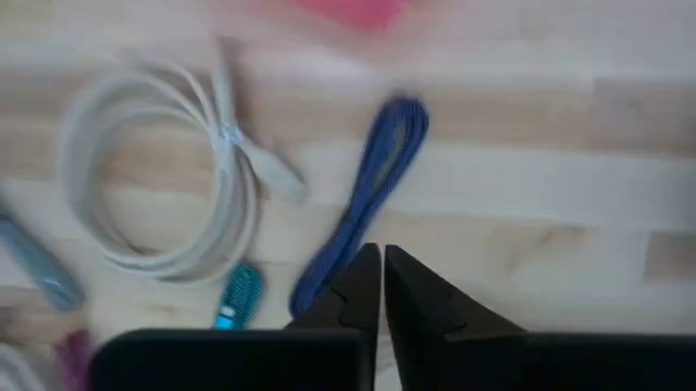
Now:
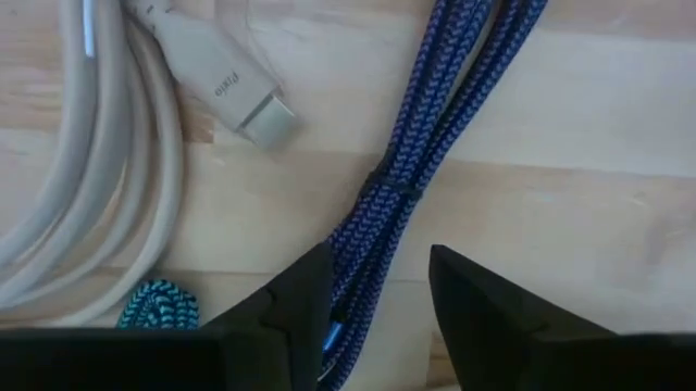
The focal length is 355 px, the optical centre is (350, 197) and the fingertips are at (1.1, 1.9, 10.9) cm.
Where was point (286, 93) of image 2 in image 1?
[302, 178]
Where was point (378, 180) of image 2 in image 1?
[344, 220]
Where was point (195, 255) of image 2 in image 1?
[261, 253]
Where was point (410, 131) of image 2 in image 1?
[357, 199]
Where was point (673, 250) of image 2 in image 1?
[525, 262]
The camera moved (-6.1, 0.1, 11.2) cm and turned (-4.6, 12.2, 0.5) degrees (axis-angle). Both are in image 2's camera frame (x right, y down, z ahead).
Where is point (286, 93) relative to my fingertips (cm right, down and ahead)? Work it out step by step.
Same point in image 1: (302, 178)
Lens distortion: small
Corrected for the turn = (302, 178) rotated by (4.6, -12.2, -0.5) degrees = (220, 148)
Disparity in x = 220 - 286 = -66 px
Pixels from centre = 220 - 350 = -130 px
Depth = (focal length * move right - pixels from centre * move ahead) / disparity = (355 * (-6.1) - (-130) * 11.2) / (-66) = (-2165.5 - (-1456)) / (-66) = -709.5 / (-66) = 10.8 cm
Right of the camera = (x - centre x) * depth / focal length = (286 - 350) * 10.8 / 355 = -1.9 cm
Down from the camera = (y - centre y) * depth / focal length = (93 - 197) * 10.8 / 355 = -3.2 cm
From the fingertips = (right, down, depth) - fingertips = (-1.9, -3.2, 10.8) - (1.1, 1.9, 10.9) = (-3.0, -5.1, -0.1) cm
Between the fingers? no
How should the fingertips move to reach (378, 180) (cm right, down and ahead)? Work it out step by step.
Same point in image 1: (344, 220)
Lens distortion: small
Corrected for the turn = (344, 220) rotated by (4.6, -12.2, -0.5) degrees = (267, 192)
Disparity in x = 267 - 378 = -111 px
Pixels from centre = 267 - 350 = -83 px
Depth = (focal length * move right - pixels from centre * move ahead) / disparity = (355 * (-6.1) - (-83) * 11.2) / (-111) = (-2165.5 - (-929.6)) / (-111) = -1235.9 / (-111) = 11.1 cm
Right of the camera = (x - centre x) * depth / focal length = (378 - 350) * 11.1 / 355 = 0.9 cm
Down from the camera = (y - centre y) * depth / focal length = (180 - 197) * 11.1 / 355 = -0.5 cm
From the fingertips = (right, down, depth) - fingertips = (0.9, -0.5, 11.1) - (1.1, 1.9, 10.9) = (-0.2, -2.4, 0.2) cm
Between the fingers? no
